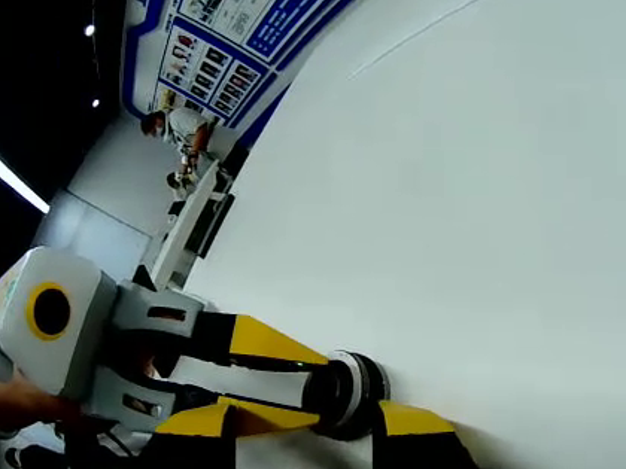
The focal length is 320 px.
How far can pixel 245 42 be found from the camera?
2.355 m

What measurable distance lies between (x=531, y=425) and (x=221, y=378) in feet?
0.908

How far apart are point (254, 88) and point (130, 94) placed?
2027mm

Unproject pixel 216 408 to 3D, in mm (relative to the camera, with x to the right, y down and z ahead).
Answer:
(-36, 65, 102)

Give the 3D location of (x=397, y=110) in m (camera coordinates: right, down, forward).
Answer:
(0.075, -0.111, 0.259)

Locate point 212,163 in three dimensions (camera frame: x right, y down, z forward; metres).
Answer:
(-0.779, -0.567, 2.336)

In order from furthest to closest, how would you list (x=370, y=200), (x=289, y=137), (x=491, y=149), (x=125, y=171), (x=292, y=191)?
(x=125, y=171) → (x=289, y=137) → (x=292, y=191) → (x=370, y=200) → (x=491, y=149)

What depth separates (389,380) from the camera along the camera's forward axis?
0.427 feet

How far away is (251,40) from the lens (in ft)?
7.636

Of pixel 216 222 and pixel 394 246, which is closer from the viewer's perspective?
pixel 394 246

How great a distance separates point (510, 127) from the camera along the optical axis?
0.461ft

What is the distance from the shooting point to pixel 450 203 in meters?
0.156

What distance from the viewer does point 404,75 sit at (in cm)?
28.4

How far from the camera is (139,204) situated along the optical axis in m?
3.969

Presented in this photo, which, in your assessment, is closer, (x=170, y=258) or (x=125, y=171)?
(x=170, y=258)

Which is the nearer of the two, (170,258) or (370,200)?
(370,200)

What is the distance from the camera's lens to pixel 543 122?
0.400 ft

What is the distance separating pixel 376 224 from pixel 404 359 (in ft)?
0.313

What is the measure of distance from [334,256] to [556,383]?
0.553 ft

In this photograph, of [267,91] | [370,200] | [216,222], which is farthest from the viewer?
[267,91]

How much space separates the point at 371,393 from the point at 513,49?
0.236 m

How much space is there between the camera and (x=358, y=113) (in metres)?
0.330

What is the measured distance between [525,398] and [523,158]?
10.8 cm
